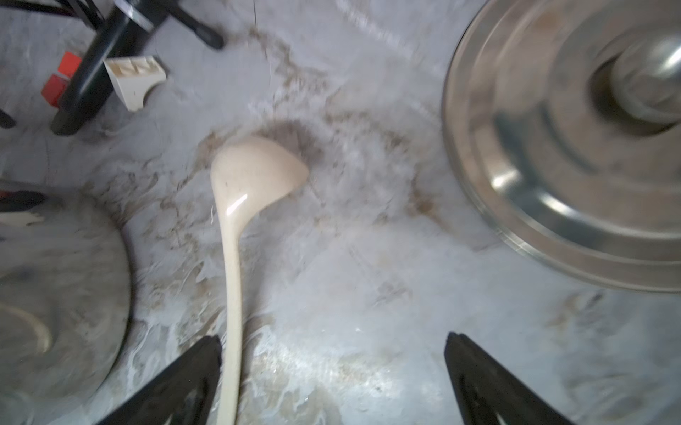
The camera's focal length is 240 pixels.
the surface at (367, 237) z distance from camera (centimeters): 21.5
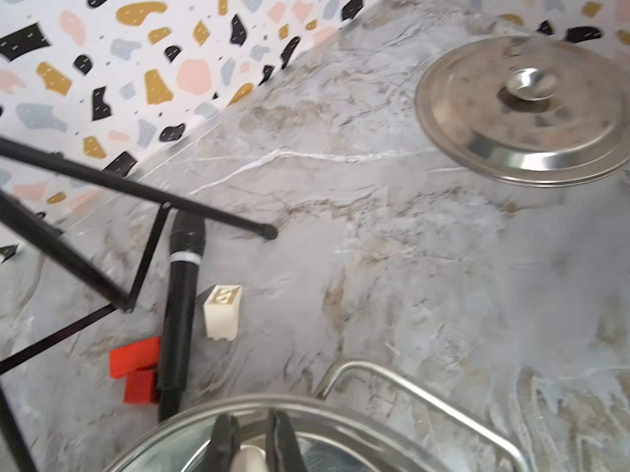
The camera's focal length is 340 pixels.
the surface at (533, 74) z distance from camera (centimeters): 49.9
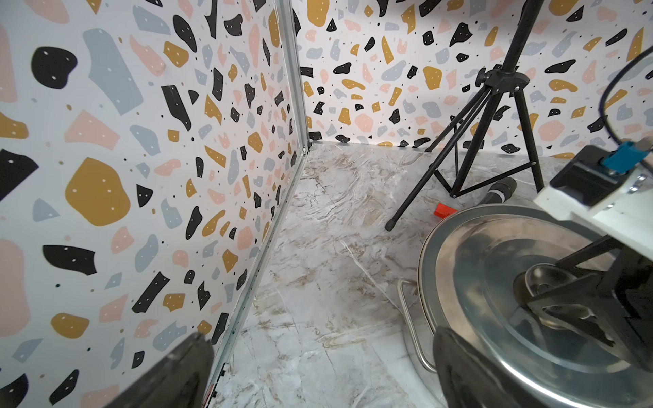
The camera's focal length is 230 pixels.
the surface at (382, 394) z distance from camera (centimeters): 35.8
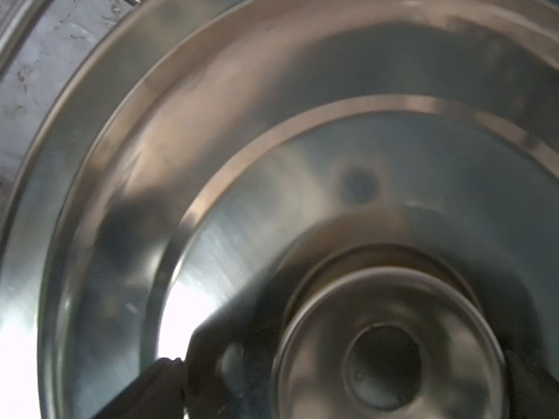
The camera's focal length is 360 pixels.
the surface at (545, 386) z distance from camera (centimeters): 7.5
